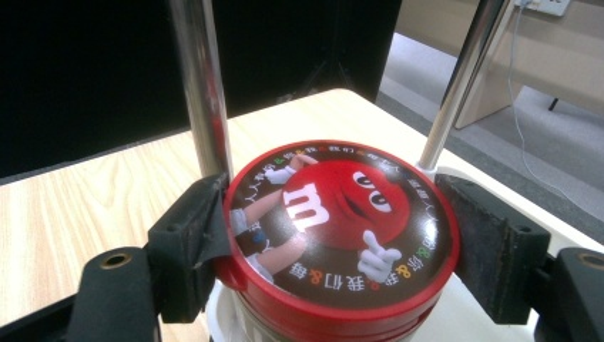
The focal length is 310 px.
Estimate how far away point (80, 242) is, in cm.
25.6
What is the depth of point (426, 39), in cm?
128.1
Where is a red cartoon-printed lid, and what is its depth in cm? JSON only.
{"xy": [342, 224], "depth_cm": 7.9}
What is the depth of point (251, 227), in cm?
7.8
